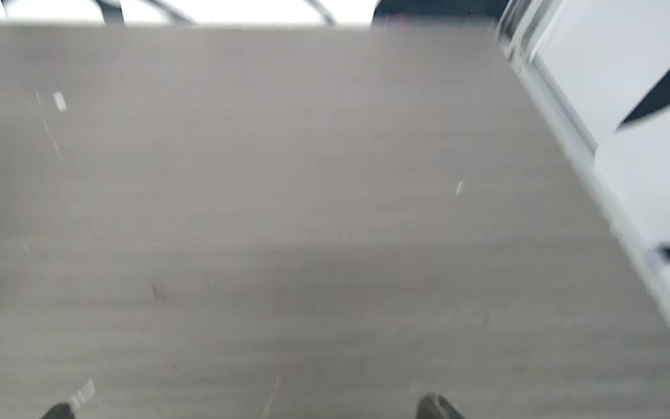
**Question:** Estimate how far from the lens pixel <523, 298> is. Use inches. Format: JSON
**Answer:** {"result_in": 11.5}

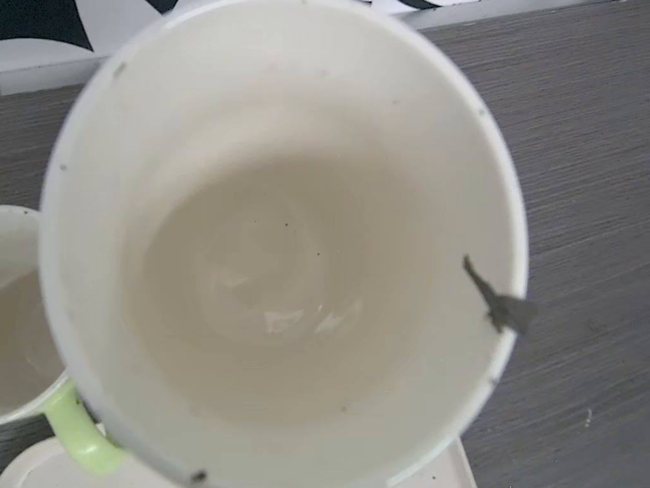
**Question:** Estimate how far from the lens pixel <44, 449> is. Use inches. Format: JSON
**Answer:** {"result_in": 9.0}

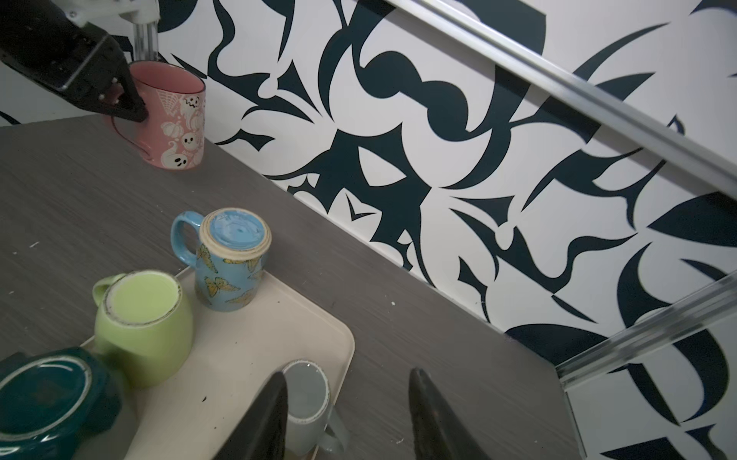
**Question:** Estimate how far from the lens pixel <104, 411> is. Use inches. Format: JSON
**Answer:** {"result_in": 7.4}

